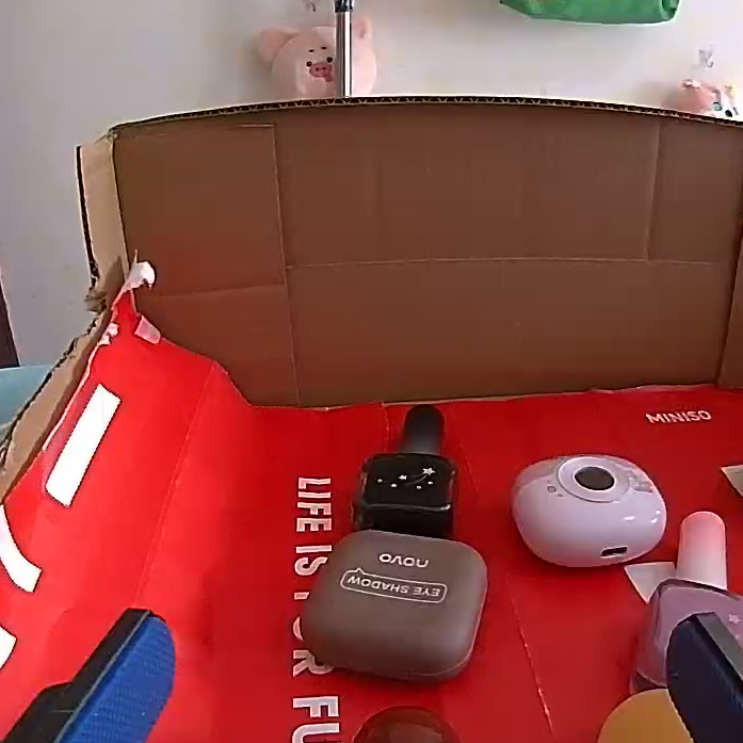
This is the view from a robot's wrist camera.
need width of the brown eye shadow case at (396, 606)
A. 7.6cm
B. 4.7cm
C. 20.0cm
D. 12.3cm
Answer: B.
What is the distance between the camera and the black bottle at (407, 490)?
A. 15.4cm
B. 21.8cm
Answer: B.
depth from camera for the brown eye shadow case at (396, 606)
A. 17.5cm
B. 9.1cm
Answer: A.
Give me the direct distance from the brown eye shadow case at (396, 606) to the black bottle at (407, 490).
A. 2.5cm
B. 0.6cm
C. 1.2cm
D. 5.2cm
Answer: D.
